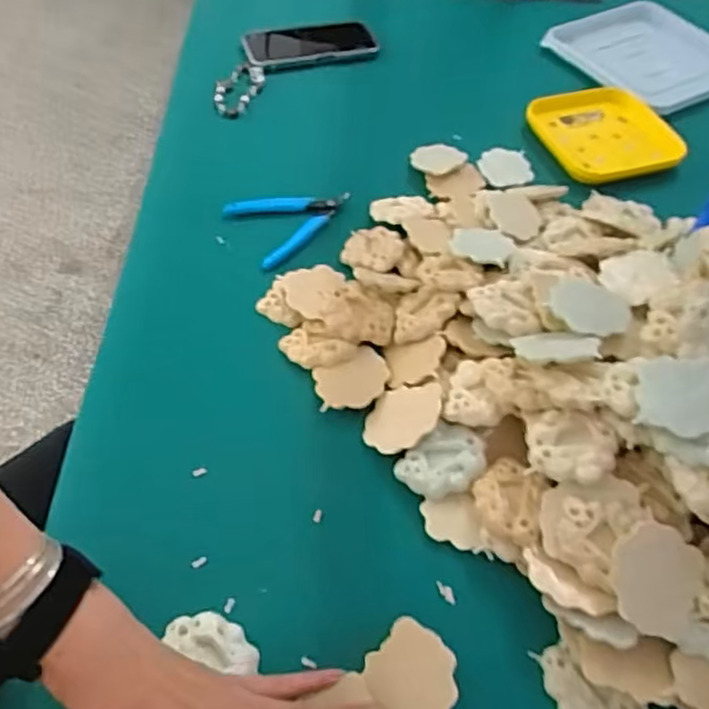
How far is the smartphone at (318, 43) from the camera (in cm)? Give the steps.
Edges: (244, 54), (376, 40)
True span across the line of sight ≈ 17.5 cm
Span in pixels = √((376 − 244)² + (54 − 40)²) = 133 px
Focal length ≈ 670 px
Depth = focal length × true span / span in pixels = 670 × 17.5 / 133 = 88.2 cm
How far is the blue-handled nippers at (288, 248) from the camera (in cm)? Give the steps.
Edges: (223, 209), (339, 208)
True span across the line of sight ≈ 11.6 cm
Span in pixels = √((339 − 223)² + (209 − 208)²) = 116 px
Depth = focal length × true span / span in pixels = 670 × 11.6 / 116 = 67.0 cm
